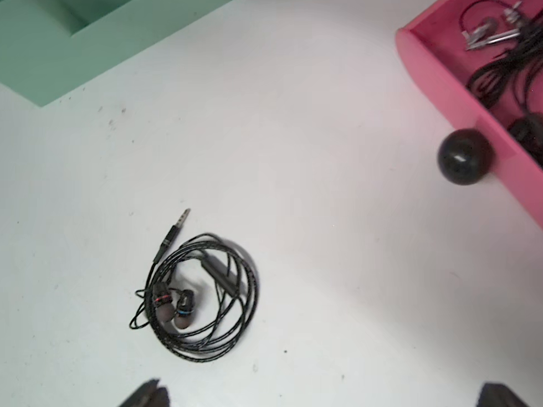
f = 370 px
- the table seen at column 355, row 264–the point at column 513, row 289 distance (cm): 8.9
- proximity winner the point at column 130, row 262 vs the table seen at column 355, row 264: table seen at column 355, row 264
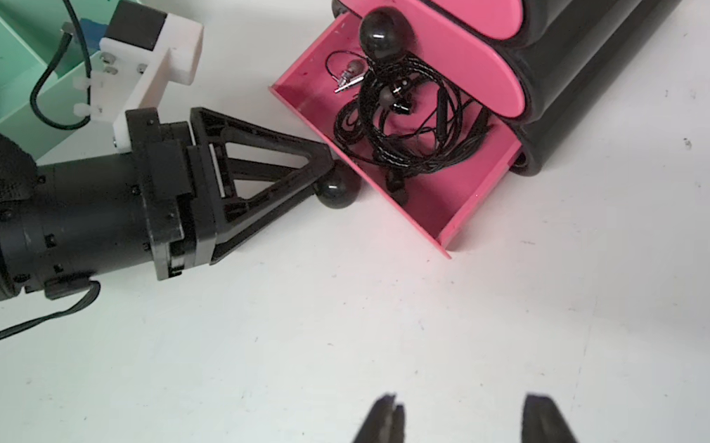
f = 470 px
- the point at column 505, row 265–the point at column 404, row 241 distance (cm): 6.8
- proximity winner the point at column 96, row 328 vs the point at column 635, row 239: point at column 635, row 239
